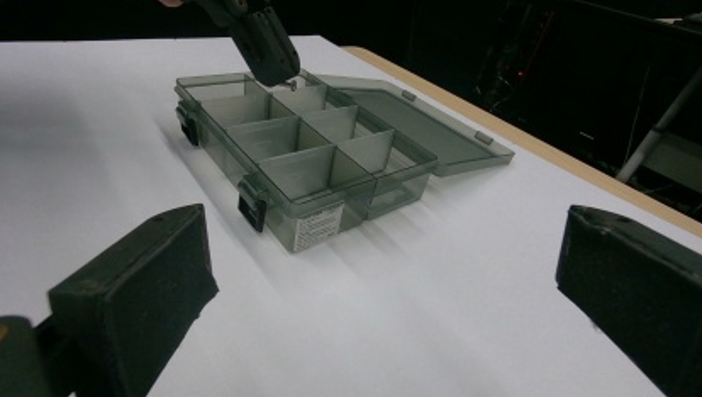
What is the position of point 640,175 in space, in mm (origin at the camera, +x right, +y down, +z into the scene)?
(1190, -94, 1499)

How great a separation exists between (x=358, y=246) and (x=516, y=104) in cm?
199.3

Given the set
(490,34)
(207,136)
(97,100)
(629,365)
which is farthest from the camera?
(490,34)

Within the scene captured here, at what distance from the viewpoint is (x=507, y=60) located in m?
1.826

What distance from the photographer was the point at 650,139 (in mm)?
1327

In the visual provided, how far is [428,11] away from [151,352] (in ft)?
5.385

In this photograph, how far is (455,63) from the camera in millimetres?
1597

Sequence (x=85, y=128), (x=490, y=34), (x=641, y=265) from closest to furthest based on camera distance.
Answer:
(x=641, y=265) → (x=85, y=128) → (x=490, y=34)

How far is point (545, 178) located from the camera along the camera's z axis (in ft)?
1.201

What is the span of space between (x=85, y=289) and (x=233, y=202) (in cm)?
21.5

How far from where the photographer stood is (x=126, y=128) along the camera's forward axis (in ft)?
1.041

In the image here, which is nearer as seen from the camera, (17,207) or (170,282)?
(170,282)

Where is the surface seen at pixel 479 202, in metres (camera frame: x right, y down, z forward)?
(0.109, 0.004, 0.314)

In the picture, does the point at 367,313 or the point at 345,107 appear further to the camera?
the point at 345,107

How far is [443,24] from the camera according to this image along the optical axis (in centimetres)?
150.2

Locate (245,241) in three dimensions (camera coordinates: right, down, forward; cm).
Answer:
(-6.8, 2.8, 23.7)

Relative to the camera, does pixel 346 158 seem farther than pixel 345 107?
No

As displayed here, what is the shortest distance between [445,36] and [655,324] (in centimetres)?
165.8

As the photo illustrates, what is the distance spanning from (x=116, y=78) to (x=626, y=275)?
0.462 meters

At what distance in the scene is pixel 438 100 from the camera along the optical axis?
53.4cm

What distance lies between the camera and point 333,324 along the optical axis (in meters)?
0.199

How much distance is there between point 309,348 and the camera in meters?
0.187

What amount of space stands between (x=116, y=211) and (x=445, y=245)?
0.224m
